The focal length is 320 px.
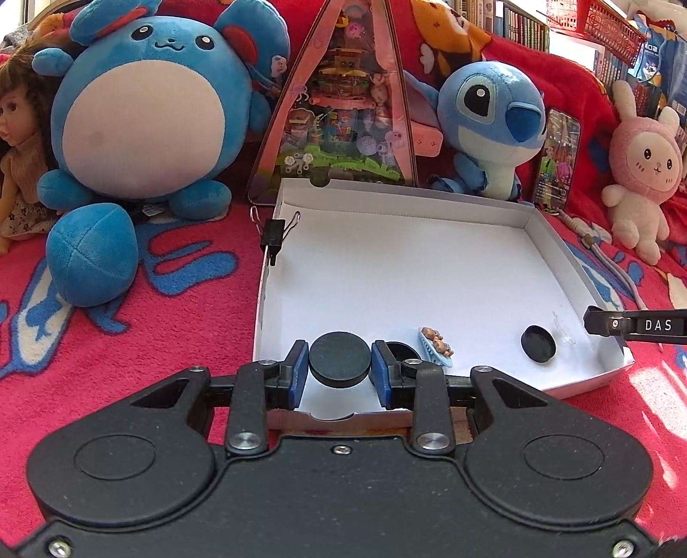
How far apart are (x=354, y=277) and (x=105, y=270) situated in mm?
190

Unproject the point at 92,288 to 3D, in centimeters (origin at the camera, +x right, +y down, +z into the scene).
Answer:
(-17.3, 1.2, 17.2)

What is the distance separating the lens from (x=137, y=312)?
19.6cm

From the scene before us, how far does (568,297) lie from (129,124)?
0.431m

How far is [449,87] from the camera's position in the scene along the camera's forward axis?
0.946 ft

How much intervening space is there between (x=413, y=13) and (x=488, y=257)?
12.11 inches

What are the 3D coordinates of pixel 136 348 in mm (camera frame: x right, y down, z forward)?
(-135, 52, 176)

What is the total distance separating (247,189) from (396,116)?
0.533ft

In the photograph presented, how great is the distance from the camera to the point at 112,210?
189 millimetres

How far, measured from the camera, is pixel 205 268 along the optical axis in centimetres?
24.0

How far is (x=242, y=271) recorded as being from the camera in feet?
0.804

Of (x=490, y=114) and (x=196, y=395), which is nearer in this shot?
(x=196, y=395)

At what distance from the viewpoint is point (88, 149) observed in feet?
0.600

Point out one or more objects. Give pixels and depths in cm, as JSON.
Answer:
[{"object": "white box", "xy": [429, 266], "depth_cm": 27.7}, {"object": "black disc", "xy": [339, 359], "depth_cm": 14.8}]

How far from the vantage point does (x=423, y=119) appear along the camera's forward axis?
322mm

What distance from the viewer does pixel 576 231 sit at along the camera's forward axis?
382mm

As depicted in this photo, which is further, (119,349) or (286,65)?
(286,65)

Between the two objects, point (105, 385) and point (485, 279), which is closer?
point (105, 385)
